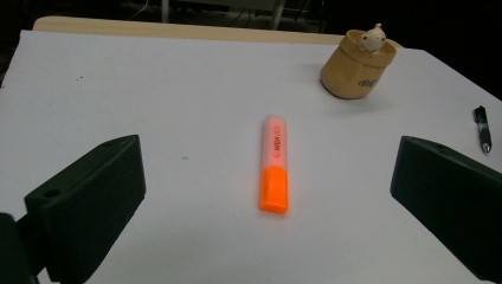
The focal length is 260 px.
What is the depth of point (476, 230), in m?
0.066
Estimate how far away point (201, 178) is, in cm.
23.1
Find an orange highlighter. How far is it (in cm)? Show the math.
Pixel: (274, 162)
Opposite edges: (262, 164), (285, 164)
Span in the image = 285 - 262 = 23 px
Actual span ~ 2.3 cm
Depth = focal length * actual span / span in the image = 260 * 2.3 / 23 = 26.0 cm
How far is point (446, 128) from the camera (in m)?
0.393
